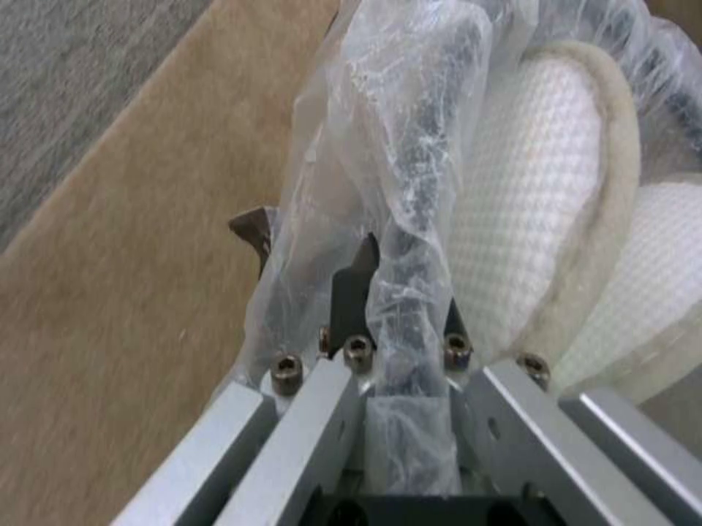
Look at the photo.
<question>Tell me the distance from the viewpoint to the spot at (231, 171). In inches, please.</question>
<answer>14.8 in</answer>
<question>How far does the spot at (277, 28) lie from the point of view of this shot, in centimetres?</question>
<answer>46.3 cm</answer>
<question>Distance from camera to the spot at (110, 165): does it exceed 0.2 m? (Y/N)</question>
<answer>Y</answer>
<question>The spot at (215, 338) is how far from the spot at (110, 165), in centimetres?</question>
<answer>16.4 cm</answer>
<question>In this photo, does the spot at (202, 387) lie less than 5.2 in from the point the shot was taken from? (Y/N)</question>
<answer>N</answer>
